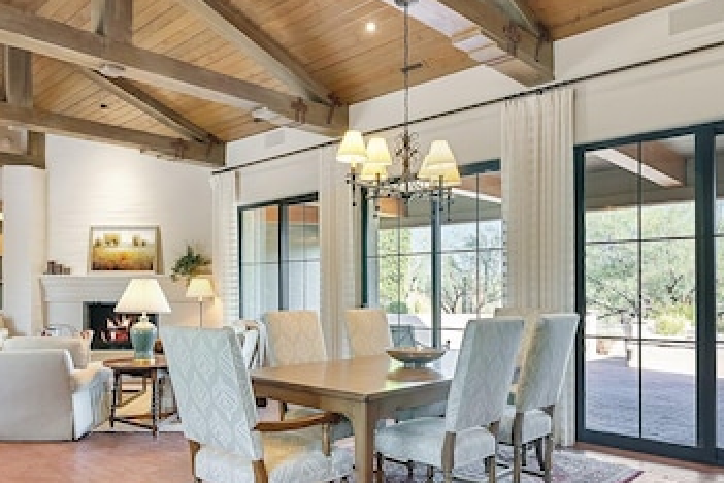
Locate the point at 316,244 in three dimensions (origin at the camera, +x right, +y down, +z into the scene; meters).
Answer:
(-0.58, 0.05, 7.49)

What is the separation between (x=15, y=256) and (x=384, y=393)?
7.53 meters

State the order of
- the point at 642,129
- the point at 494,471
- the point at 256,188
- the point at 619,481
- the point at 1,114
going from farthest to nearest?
the point at 256,188 → the point at 1,114 → the point at 642,129 → the point at 619,481 → the point at 494,471

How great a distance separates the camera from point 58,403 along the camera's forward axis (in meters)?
4.70

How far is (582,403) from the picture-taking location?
511 cm

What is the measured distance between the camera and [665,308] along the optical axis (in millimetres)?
4828

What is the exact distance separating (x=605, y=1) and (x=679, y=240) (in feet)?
5.91

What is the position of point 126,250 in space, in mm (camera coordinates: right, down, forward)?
(-3381, 138, 8562)

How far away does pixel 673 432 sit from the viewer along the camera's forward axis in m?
4.82

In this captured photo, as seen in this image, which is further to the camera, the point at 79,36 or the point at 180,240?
the point at 180,240

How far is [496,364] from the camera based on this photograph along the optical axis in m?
3.21

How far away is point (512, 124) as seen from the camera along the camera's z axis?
539 cm

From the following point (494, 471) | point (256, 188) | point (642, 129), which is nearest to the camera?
point (494, 471)

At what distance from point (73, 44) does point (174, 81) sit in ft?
2.97

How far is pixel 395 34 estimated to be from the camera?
5.68 metres

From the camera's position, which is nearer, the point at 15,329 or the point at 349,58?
the point at 349,58

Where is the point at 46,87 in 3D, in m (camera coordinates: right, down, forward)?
(-4.08, -1.97, 7.73)

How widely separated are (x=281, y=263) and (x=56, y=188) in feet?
12.0

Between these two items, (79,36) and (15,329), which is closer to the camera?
(79,36)

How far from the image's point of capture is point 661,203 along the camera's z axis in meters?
4.88

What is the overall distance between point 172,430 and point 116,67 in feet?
9.99

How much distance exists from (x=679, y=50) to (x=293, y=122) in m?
3.32

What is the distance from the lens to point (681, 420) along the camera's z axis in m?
4.77
